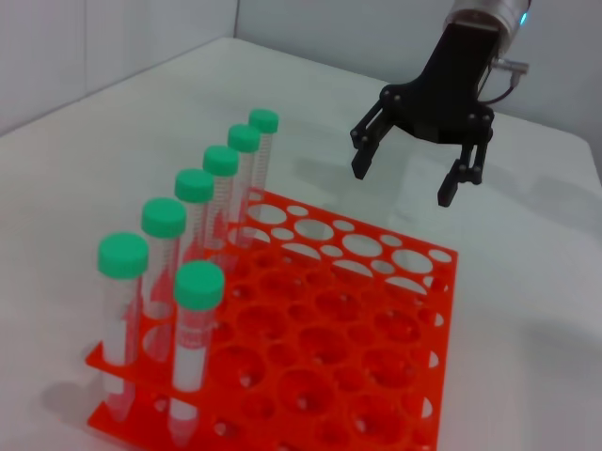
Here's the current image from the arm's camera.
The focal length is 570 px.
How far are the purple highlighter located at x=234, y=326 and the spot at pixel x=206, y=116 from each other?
There isn't a purple highlighter in this view.
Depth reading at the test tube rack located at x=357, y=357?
30.9 cm
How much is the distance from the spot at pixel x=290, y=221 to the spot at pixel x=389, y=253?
7.3 cm
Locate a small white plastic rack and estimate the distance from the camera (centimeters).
There isn't a small white plastic rack in this view.
